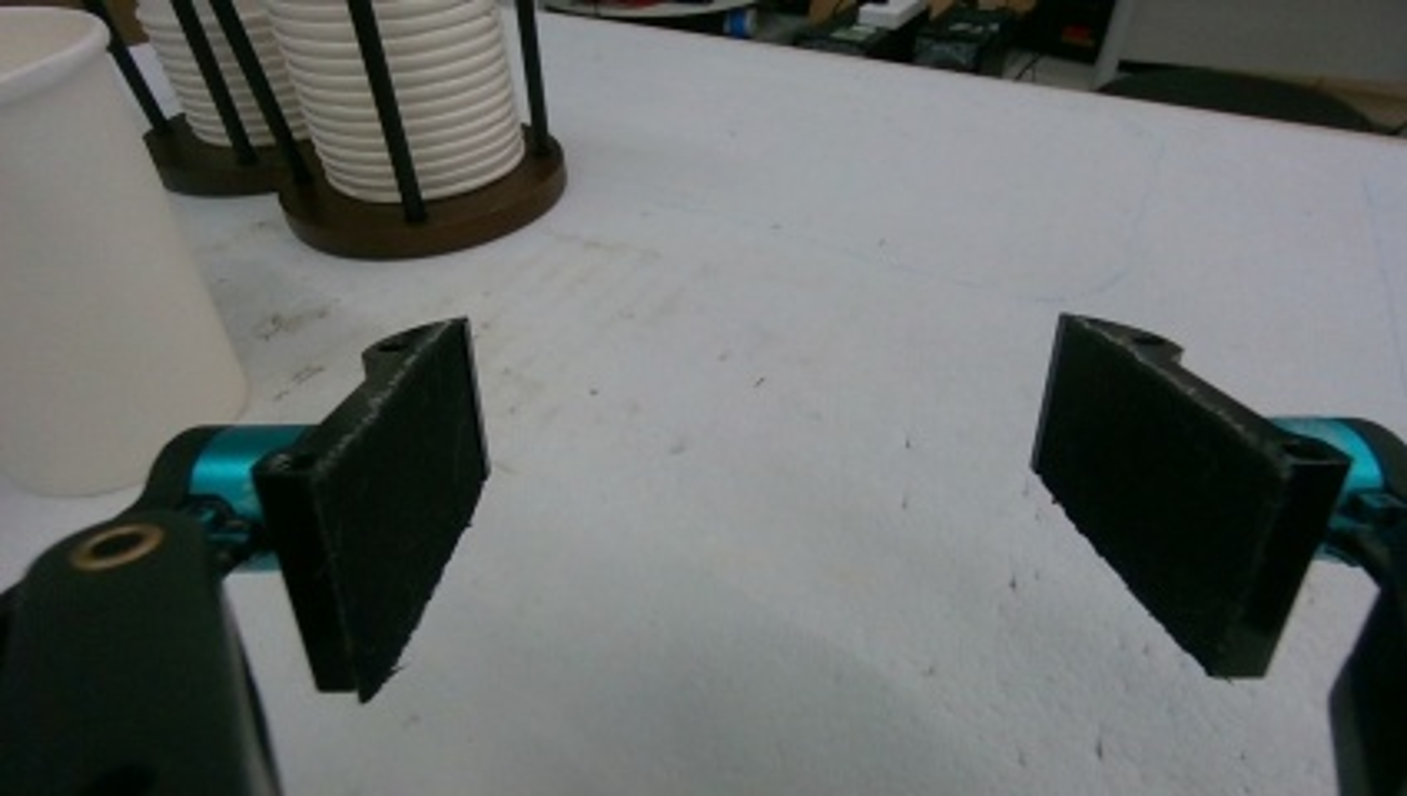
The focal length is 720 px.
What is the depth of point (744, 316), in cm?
21.7
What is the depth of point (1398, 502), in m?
0.071
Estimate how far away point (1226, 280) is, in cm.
22.5
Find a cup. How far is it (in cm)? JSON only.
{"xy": [91, 280], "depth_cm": 14.7}
